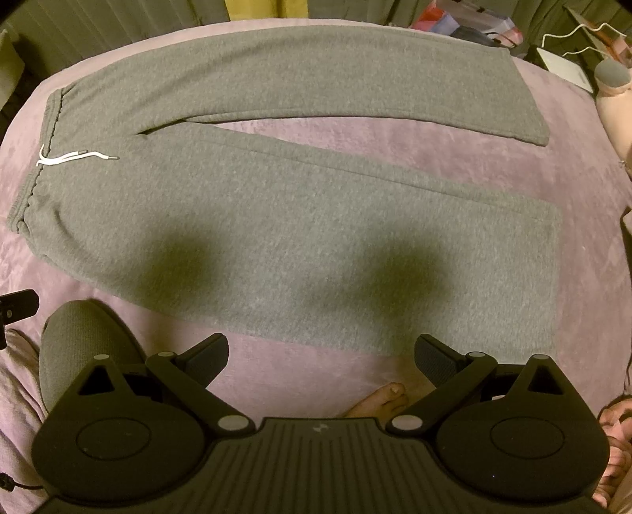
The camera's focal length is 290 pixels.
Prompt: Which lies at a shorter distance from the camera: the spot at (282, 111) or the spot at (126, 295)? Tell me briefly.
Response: The spot at (126, 295), I think.

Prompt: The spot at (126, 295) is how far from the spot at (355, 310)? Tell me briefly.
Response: That's roughly 246 millimeters.

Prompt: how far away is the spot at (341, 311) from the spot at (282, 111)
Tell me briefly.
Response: My estimate is 240 millimeters.

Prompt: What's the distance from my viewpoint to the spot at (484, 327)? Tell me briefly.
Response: That's 300 millimeters.

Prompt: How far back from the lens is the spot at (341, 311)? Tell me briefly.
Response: It's about 288 millimeters away.

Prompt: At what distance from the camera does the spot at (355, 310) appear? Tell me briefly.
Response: About 290 millimeters from the camera.

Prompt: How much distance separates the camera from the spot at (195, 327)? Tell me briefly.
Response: It's 274 millimeters away.

